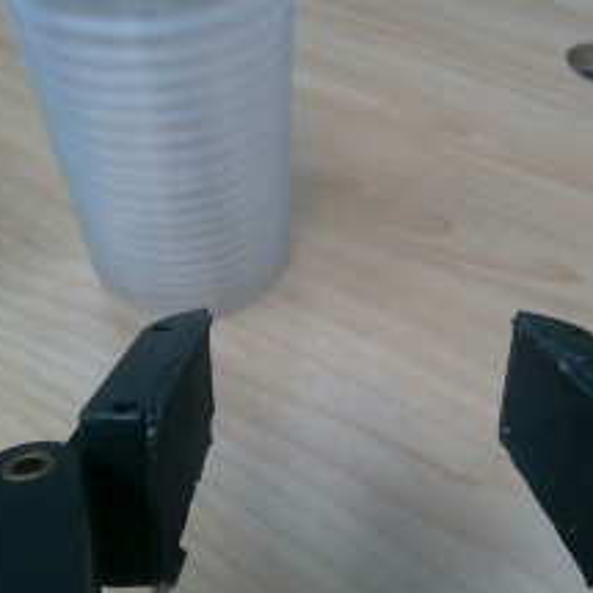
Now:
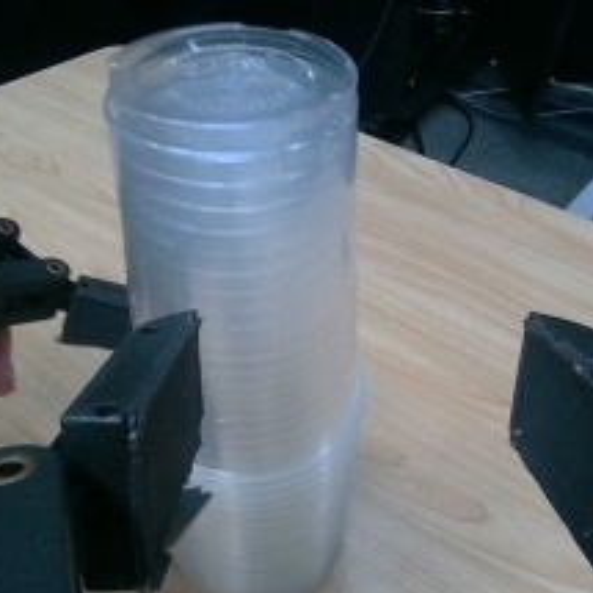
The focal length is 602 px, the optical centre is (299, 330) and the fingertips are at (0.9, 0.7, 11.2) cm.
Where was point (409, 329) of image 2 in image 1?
[355, 75]
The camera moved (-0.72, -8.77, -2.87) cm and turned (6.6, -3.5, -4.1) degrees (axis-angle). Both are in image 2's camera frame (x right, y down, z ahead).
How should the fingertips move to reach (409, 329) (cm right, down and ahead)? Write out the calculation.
Match in image 1: (355, 75)
Lens distortion: small
Corrected for the turn = (355, 75) rotated by (-6.6, 3.5, 4.1) degrees = (404, 157)
Shift in y = 157 - 329 = -172 px
Pixels from centre = 157 - 330 = -173 px
Depth = (focal length · move down - pixels from centre · move ahead) / shift = (602 · (-8.77) - (-173) · (-2.87)) / (-172) = (-5279.54 - 496.51) / (-172) = -5776.05 / (-172) = 33.6 cm
Right of the camera = (x - centre x) · depth / focal length = (409 - 299) · 33.6 / 602 = 6.1 cm
Down from the camera = (y - centre y) · depth / focal length = (329 - 330) · 33.6 / 602 = -0.1 cm
From the fingertips = (right, down, depth) - fingertips = (6.1, -0.1, 33.6) - (0.9, 0.7, 11.2) = (5.2, -0.8, 22.4) cm
Between the fingers? no
